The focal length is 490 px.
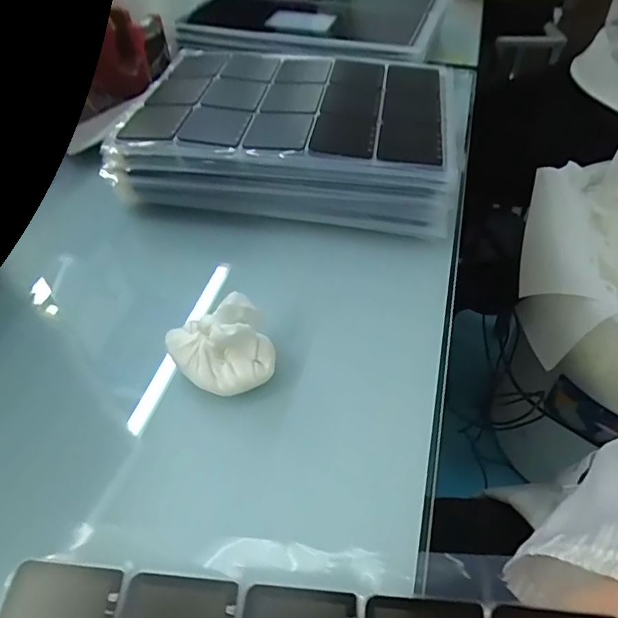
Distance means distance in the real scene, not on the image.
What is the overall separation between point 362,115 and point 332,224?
105 mm

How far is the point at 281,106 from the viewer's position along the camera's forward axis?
0.423 metres

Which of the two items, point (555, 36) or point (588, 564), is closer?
point (588, 564)

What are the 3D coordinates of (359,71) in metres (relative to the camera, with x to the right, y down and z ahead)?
(0.050, -0.234, 0.481)

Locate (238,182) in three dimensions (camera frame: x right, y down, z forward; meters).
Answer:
(-0.056, -0.100, 0.387)

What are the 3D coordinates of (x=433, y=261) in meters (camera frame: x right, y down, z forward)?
(0.101, -0.039, 0.395)

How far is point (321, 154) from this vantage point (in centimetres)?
37.0

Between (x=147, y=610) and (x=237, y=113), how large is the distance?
363 mm

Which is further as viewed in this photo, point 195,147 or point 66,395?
point 66,395

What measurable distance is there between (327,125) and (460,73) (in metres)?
0.300

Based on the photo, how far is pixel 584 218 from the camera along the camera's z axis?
85.4 centimetres

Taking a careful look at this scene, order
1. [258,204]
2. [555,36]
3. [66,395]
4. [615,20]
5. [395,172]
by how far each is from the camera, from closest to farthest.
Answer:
1. [395,172]
2. [258,204]
3. [66,395]
4. [615,20]
5. [555,36]

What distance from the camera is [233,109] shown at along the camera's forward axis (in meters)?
0.423

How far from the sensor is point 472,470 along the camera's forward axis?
898 millimetres

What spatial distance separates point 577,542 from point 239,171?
1.069 ft

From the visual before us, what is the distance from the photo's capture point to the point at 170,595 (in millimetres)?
217

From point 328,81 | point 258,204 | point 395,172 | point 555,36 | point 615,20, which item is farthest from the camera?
point 555,36

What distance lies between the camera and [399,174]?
0.358 metres

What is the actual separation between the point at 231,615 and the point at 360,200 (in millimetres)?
280

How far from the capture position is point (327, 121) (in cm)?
40.8

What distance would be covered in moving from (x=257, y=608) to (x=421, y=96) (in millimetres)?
408

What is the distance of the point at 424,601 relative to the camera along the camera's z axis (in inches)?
8.30

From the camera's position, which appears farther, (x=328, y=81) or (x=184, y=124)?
(x=328, y=81)
